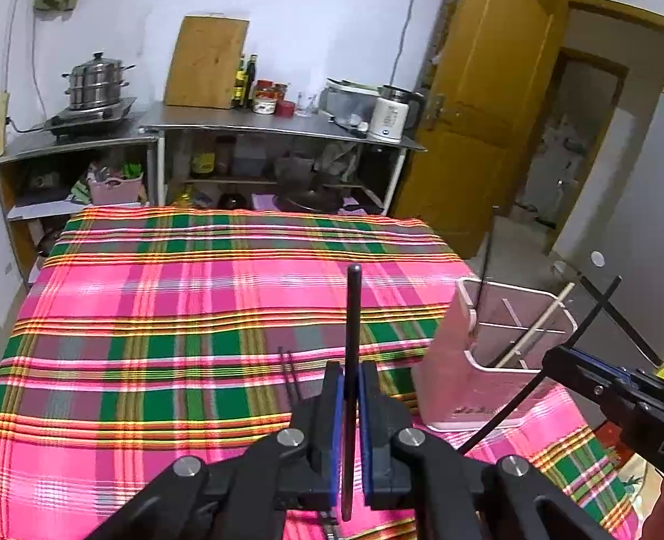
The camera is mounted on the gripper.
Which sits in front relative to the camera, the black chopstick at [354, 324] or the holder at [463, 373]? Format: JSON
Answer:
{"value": "black chopstick"}
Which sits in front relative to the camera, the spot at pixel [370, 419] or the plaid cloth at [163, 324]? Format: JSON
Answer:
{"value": "spot at pixel [370, 419]"}
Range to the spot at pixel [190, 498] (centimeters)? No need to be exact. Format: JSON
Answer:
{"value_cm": 5}
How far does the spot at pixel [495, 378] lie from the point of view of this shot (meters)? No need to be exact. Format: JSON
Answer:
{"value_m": 0.27}
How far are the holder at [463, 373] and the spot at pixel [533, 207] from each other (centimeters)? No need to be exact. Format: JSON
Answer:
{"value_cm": 389}
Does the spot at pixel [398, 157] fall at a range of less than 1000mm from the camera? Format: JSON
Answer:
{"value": false}
